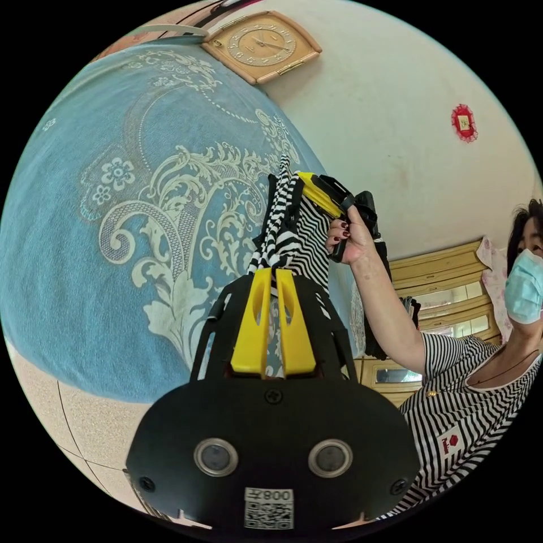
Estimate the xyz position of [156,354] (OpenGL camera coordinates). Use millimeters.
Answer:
(-106, -71, -110)

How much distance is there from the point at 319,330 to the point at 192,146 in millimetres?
283

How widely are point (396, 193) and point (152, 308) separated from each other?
145.9 centimetres

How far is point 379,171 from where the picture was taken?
78.0 centimetres

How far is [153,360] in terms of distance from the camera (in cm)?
10.6

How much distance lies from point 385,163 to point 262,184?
3.284 ft

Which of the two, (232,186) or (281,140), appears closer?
(232,186)

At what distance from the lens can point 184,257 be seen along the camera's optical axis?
6.06 inches

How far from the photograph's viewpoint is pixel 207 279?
173 millimetres

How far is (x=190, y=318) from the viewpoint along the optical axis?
14.7cm

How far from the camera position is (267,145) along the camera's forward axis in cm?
35.6

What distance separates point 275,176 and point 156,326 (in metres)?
0.362

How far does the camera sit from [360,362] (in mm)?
1636

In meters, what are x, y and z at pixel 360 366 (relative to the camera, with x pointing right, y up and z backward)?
(1.083, -1.118, -1.621)

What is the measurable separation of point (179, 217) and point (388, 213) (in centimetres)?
151.9

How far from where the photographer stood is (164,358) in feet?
0.376

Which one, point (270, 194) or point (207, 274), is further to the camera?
point (270, 194)

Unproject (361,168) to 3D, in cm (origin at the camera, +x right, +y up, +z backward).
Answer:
(57.1, 69.9, -79.8)

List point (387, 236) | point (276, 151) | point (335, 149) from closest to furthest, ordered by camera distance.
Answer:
point (276, 151) → point (335, 149) → point (387, 236)

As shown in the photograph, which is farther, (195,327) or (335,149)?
(335,149)

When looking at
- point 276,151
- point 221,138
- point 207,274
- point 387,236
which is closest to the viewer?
point 207,274

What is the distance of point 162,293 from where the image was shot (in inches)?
5.07

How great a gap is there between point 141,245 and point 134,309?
6.0cm
